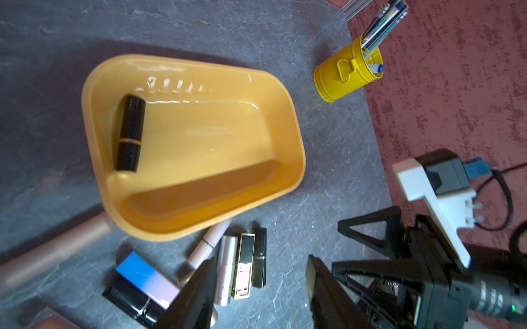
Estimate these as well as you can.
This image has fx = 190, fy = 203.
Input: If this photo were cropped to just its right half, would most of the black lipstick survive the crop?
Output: No.
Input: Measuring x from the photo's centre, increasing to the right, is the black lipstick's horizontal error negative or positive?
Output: Negative.
